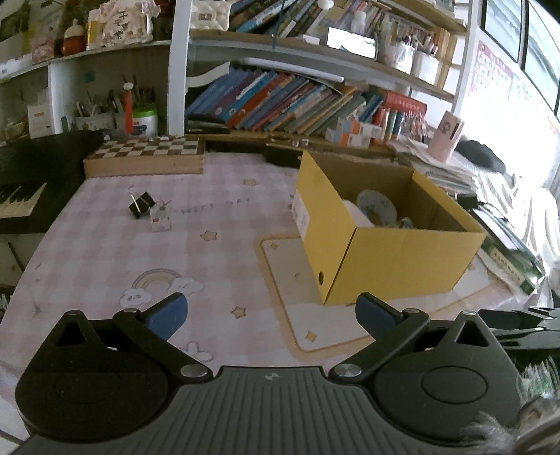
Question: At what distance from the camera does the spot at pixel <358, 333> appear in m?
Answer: 0.280 m

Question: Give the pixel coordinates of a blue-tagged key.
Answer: Not found

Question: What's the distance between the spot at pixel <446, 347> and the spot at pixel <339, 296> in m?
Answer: 0.246 m

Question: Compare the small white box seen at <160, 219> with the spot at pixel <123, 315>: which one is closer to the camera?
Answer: The spot at pixel <123, 315>

